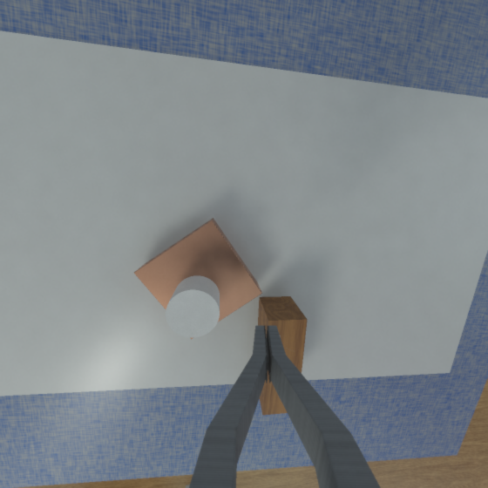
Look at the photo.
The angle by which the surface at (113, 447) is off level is 0°.
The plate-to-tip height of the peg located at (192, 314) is 3 cm.
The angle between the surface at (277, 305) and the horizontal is 90°.
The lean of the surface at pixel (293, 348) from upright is 90°.
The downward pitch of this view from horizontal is 76°.
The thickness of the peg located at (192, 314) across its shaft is 4 cm.
